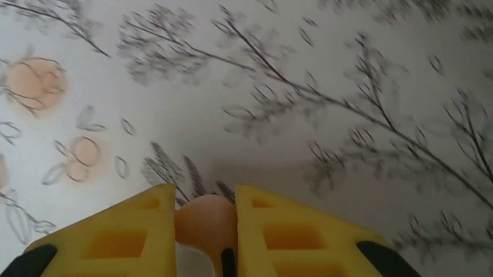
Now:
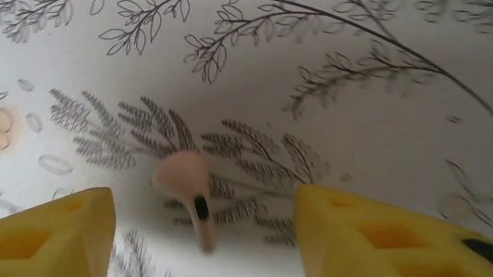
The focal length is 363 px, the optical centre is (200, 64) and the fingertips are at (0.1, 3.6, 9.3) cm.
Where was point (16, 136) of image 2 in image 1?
[96, 174]
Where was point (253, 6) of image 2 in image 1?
[386, 139]
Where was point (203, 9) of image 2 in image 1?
[337, 123]
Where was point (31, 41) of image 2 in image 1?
[152, 87]
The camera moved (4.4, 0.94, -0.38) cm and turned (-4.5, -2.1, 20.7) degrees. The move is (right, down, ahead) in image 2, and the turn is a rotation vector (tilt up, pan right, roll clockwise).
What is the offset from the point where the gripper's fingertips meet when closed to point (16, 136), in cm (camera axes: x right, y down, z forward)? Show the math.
In image 1: (96, 174)
Lens distortion: small
Corrected for the turn = (96, 174) rotated by (4.5, 2.1, -20.7) degrees = (151, 170)
Parallax in x = 151 - 16 = 135 px
Pixels from centre = 151 - 200 = -49 px
Depth = (focal length * move right - pixels from centre * move ahead) / parallax = (363 * 4.4 - (-49) * (-0.38)) / 135 = (1597.2 - 18.62) / 135 = 1578.58 / 135 = 11.7 cm
Right of the camera = (x - centre x) * depth / focal length = (16 - 200) * 11.7 / 363 = -5.9 cm
Down from the camera = (y - centre y) * depth / focal length = (136 - 64) * 11.7 / 363 = 2.3 cm
From the fingertips = (right, down, depth) - fingertips = (-5.9, 2.3, 11.7) - (0.1, 3.6, 9.3) = (-6.0, -1.3, 2.4) cm
Would the fingertips close on that exact spot? no
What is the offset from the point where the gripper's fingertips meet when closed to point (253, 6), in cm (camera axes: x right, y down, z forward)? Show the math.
In image 1: (386, 139)
Lens distortion: small
Corrected for the turn = (386, 139) rotated by (4.5, 2.1, -20.7) degrees = (411, 38)
Parallax in x = 411 - 253 = 158 px
Pixels from centre = 411 - 200 = 211 px
Depth = (focal length * move right - pixels from centre * move ahead) / parallax = (363 * 4.4 - 211 * (-0.38)) / 158 = (1597.2 - (-80.18)) / 158 = 1677.38 / 158 = 10.6 cm
Right of the camera = (x - centre x) * depth / focal length = (253 - 200) * 10.6 / 363 = 1.5 cm
Down from the camera = (y - centre y) * depth / focal length = (6 - 64) * 10.6 / 363 = -1.7 cm
From the fingertips = (right, down, depth) - fingertips = (1.5, -1.7, 10.6) - (0.1, 3.6, 9.3) = (1.4, -5.3, 1.3) cm
Would the fingertips close on that exact spot? no
